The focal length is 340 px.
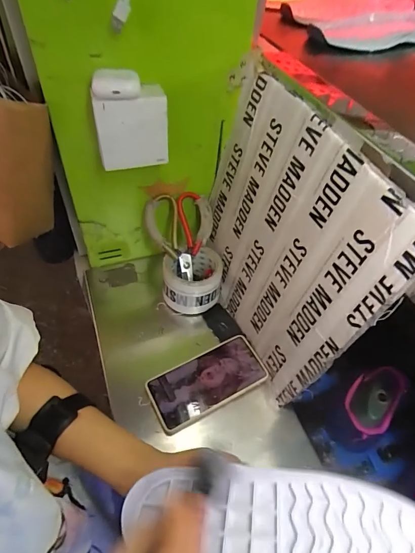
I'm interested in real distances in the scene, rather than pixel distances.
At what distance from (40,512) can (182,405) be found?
0.215 meters

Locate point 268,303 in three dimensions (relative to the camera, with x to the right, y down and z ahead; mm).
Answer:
(86, 37, 481)

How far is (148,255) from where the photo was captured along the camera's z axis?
2.142 ft

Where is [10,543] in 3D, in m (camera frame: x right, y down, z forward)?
(-0.148, 0.201, 0.258)

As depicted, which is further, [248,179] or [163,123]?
[248,179]

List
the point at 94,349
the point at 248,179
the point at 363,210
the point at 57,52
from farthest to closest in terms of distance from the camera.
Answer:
the point at 94,349
the point at 248,179
the point at 57,52
the point at 363,210

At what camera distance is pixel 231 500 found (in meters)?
0.297

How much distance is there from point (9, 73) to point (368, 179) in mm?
440

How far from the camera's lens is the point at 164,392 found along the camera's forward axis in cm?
47.9

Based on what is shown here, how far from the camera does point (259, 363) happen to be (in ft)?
1.692

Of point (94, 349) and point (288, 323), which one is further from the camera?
point (94, 349)

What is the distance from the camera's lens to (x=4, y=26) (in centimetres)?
38.8

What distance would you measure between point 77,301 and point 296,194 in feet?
3.948

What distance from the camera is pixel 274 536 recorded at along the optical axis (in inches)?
10.76

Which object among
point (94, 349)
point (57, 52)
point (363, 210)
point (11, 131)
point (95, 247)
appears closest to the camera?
point (363, 210)

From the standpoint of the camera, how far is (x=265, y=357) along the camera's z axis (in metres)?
0.507

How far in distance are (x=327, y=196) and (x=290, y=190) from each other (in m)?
0.059

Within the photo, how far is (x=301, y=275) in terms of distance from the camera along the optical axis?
1.335 feet

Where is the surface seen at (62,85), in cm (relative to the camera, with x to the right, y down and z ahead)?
(-16.7, -22.0, 39.4)

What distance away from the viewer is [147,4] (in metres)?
0.403

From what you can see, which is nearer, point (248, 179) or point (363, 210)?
point (363, 210)

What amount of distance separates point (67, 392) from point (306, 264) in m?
0.313
